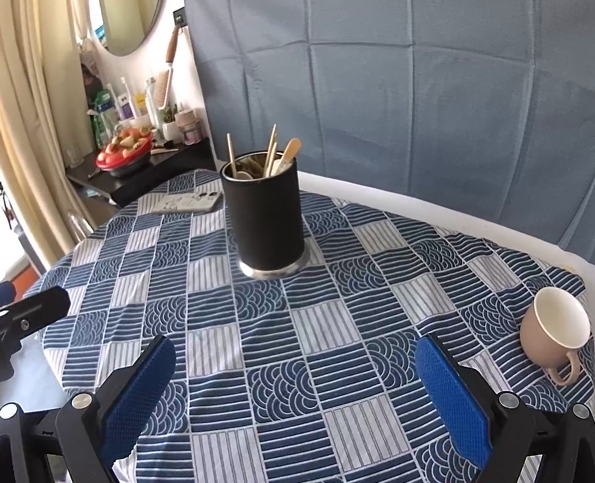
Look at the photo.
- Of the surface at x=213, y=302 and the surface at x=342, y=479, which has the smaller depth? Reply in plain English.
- Between the surface at x=213, y=302 and the surface at x=342, y=479, the lens is nearest to the surface at x=342, y=479.
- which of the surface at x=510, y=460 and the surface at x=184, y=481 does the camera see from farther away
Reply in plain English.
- Between the surface at x=184, y=481 and the surface at x=510, y=460, the one that lies farther from the camera is the surface at x=184, y=481.
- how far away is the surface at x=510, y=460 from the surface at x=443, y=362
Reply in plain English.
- The distance separating the surface at x=443, y=362 and the surface at x=510, y=460 is roughly 4.8 centimeters.
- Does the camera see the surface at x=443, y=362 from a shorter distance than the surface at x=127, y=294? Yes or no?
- yes
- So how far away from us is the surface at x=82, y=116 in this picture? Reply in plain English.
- The camera is separated from the surface at x=82, y=116 by 95.7 centimeters.
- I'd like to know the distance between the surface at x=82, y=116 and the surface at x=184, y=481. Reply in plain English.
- The vector from the surface at x=82, y=116 to the surface at x=184, y=481 has a length of 133.9 centimeters.
